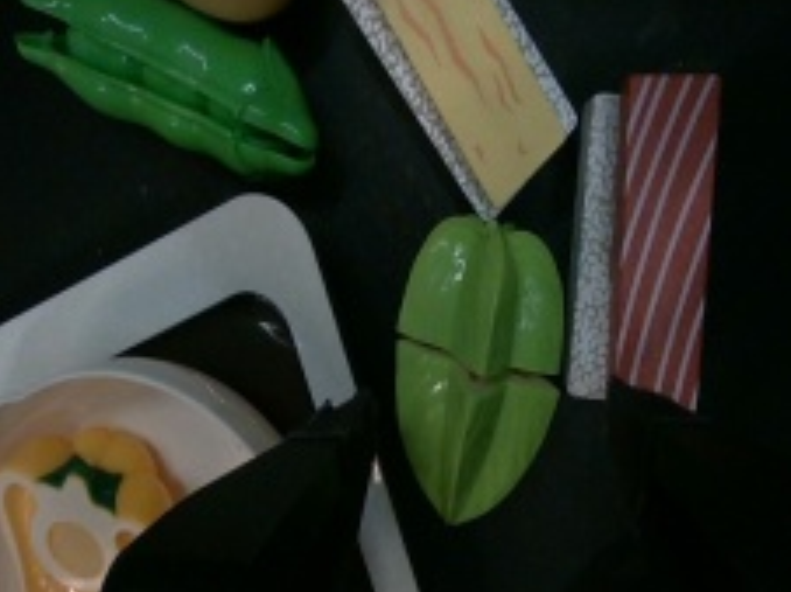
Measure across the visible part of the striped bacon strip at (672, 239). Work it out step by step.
Physical size ≈ 2.6 cm
Edge pixels: (619, 236), (710, 242)
Apparent size = √((710 - 619)² + (242 - 236)²) = 91 px
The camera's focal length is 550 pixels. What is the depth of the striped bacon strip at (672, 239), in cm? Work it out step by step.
Depth = focal length × physical size / apparent size = 550 × 2.6 / 91 = 15.7 cm
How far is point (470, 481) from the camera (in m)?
0.17
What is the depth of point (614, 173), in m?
0.17
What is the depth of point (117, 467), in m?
0.15
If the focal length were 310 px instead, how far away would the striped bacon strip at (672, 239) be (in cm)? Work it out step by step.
Depth = focal length × physical size / apparent size = 310 × 2.6 / 91 = 8.9 cm
